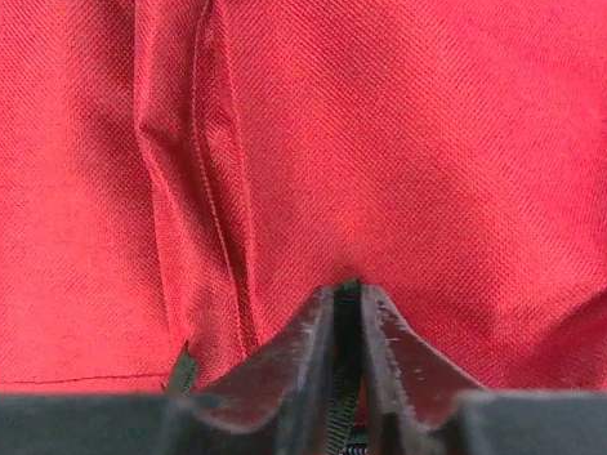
what's the real distance point (x=385, y=9) to point (x=61, y=111)
(A) 9.3 centimetres (B) 15.8 centimetres
A
what's the real distance point (x=298, y=382) to point (x=271, y=9)
(A) 5.0 centimetres (B) 2.4 centimetres (C) 10.4 centimetres
C
what's the real distance point (x=117, y=74) to point (x=161, y=134)
(A) 2.3 centimetres (B) 1.2 centimetres
A
Between point (x=117, y=74) and point (x=298, y=382), which is further from where the shot was taken?
(A) point (x=117, y=74) (B) point (x=298, y=382)
A
Camera-to-point (x=61, y=111) range?
(A) 24.1 centimetres (B) 10.6 centimetres (C) 16.0 centimetres (D) 7.1 centimetres
C
What's the distance from my viewpoint to point (x=271, y=9)?
(A) 8.5 centimetres (B) 14.8 centimetres
B
